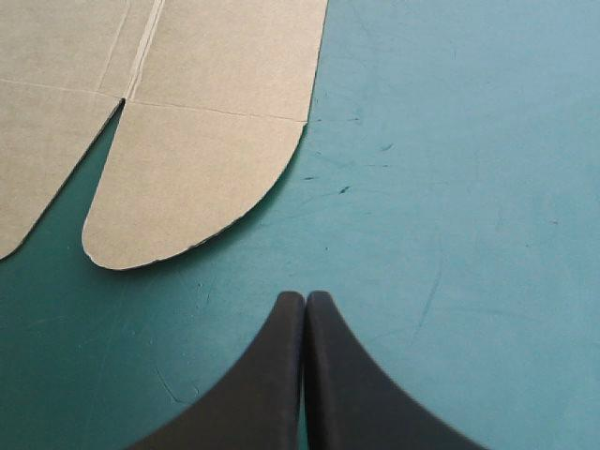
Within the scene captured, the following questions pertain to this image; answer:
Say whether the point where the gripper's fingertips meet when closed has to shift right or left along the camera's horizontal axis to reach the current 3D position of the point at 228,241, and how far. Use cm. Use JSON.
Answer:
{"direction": "left", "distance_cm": 3.5}

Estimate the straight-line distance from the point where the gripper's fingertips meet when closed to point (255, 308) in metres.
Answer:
0.092

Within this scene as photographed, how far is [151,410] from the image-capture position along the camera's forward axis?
19.7cm

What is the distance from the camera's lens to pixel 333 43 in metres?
0.261

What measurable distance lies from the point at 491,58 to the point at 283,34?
0.116 meters

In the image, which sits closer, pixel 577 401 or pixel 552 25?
pixel 577 401

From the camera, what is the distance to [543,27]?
26.2 cm

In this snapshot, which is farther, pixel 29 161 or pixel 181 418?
pixel 29 161

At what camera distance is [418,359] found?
20.1cm

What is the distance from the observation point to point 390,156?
0.772 feet

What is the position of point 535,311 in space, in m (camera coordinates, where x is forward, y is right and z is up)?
(0.206, 0.104, -0.048)

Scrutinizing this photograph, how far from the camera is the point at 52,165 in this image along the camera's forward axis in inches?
9.35

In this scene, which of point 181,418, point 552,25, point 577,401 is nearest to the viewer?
point 181,418

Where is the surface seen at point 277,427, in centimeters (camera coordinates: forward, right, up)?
(6.4, -0.3, -3.1)

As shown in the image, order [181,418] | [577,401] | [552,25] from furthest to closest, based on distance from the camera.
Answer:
[552,25] → [577,401] → [181,418]

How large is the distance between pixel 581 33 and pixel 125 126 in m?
0.255

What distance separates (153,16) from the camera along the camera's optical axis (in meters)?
0.270

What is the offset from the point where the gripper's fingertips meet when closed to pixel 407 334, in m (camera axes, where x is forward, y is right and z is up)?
(0.082, 0.046, -0.025)

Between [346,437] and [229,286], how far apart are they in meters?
0.158

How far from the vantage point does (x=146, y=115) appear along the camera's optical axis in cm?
24.7

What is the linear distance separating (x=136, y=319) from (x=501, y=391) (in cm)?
16.0

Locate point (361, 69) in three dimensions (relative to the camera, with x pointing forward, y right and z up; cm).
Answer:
(25.5, 3.4, 7.3)

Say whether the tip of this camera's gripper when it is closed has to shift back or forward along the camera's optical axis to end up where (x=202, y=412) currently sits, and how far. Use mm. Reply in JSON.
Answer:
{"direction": "back", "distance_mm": 55}

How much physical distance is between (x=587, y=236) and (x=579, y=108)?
7.0cm

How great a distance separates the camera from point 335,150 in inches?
9.34

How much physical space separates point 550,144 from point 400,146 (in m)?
0.075
